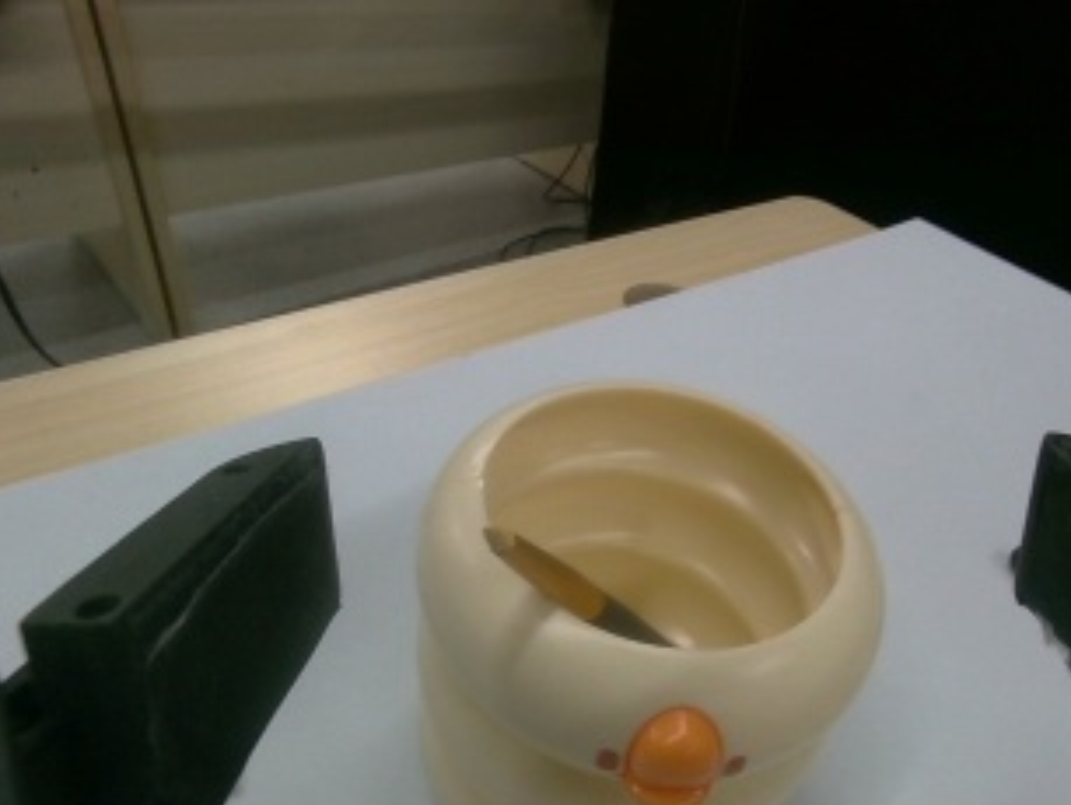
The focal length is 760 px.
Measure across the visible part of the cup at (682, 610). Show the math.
True size ~ 9.1 cm
Edges: (425, 610), (880, 610)
Size in pixels = 880 - 425 = 455 px
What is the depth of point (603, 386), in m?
0.190
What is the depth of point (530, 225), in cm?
192.7
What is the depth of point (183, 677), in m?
0.064
